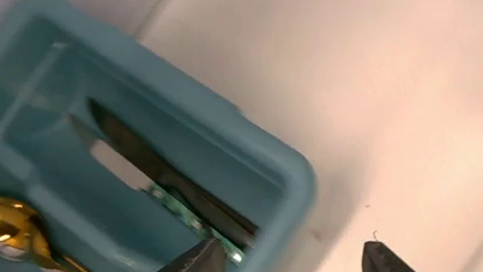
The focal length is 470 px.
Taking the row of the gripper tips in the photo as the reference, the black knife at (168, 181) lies above it.
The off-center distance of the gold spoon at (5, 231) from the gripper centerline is 0.26 m left.
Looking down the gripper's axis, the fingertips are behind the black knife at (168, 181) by 0.19 m.
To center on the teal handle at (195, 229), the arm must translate left.
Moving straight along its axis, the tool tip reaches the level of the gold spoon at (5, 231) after 0.15 m.
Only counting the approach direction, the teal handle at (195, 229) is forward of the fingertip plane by 0.15 m.
